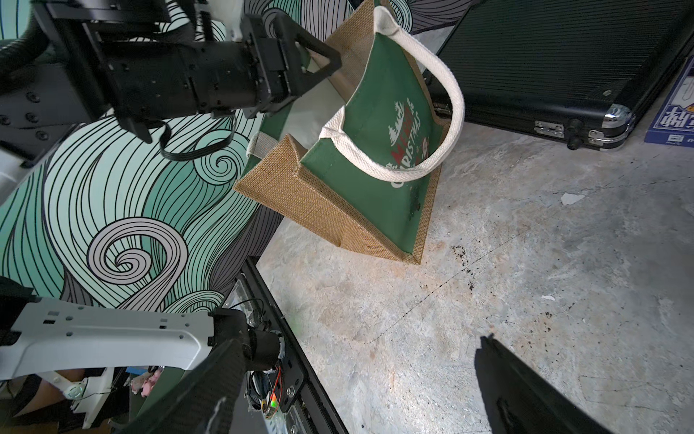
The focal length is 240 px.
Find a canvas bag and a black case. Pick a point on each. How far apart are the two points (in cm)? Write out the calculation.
Canvas bag: pixel (355, 188), depth ≈ 27.6 cm
Black case: pixel (562, 69), depth ≈ 29.0 cm
Difference across the image ≈ 28.1 cm
Depth difference = 29.0 − 27.6 = 1.4 cm
Total distance = √(difference across the image² + depth difference²) = √(28.1² + 1.4²) = 28.1 cm
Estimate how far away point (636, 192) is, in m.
0.256
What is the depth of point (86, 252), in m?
0.511
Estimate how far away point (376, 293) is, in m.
0.404
